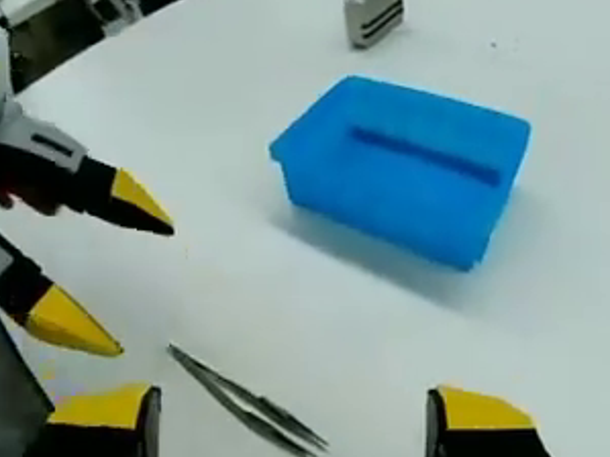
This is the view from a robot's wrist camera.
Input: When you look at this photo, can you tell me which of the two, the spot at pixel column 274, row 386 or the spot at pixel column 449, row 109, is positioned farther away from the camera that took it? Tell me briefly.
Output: The spot at pixel column 449, row 109, by depth.
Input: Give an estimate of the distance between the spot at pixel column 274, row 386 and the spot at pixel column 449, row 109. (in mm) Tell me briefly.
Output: About 243 mm.
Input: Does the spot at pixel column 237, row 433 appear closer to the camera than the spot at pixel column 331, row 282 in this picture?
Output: Yep
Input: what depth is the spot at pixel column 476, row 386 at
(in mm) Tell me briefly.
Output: Looks like 222 mm.
